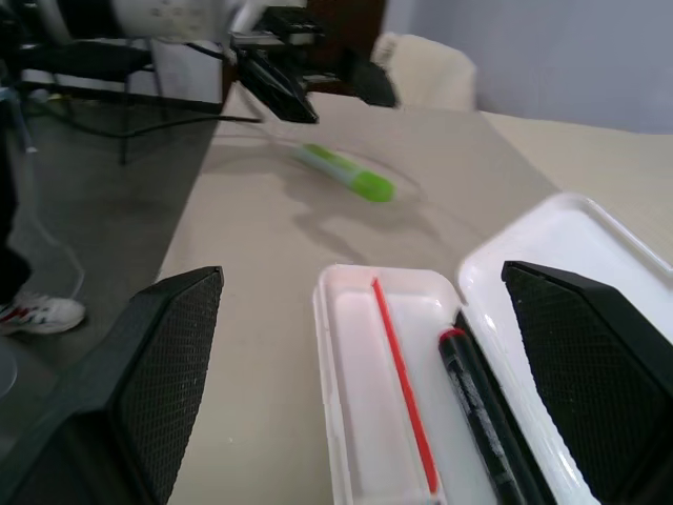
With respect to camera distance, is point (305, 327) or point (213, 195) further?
point (213, 195)

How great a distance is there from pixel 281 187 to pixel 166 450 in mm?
340

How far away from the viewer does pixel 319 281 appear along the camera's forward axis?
0.894 ft

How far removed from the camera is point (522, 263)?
3.85 inches

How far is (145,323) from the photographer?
6.6 centimetres

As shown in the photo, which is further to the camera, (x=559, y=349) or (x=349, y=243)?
(x=349, y=243)

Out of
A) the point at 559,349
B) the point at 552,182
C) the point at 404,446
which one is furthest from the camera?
the point at 552,182

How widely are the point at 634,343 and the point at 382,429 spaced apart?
16.6 cm

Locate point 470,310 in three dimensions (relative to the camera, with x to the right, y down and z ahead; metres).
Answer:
(0.086, 0.036, 0.255)

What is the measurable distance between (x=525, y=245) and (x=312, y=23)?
0.196 meters

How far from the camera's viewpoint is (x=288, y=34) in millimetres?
266

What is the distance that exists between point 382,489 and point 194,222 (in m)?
0.239

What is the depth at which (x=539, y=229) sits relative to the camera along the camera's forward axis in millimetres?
251

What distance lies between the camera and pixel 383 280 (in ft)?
0.930

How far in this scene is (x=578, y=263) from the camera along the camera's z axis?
227mm

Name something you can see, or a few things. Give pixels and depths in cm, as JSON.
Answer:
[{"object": "highlighter", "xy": [345, 172], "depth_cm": 40.4}]

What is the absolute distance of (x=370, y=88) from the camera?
0.275 m

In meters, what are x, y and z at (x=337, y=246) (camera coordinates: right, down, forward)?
(0.006, -0.004, 0.336)
